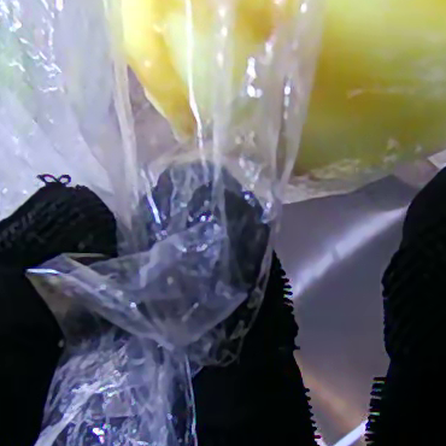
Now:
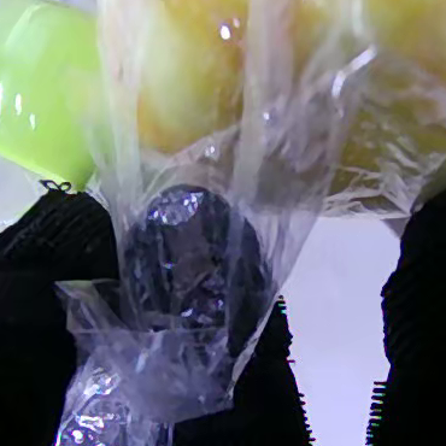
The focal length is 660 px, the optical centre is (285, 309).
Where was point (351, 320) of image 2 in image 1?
out of view
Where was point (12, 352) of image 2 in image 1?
on the gripper
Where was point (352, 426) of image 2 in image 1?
out of view
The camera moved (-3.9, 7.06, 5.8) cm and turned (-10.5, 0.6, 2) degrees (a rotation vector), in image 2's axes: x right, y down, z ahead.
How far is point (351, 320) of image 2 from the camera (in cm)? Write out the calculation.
In image 1: out of view, so can't triangulate
Estimated depth: about 46.0 cm
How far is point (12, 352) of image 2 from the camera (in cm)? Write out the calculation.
In image 1: it moves with the camera, so can't triangulate
Estimated depth: about 7.0 cm
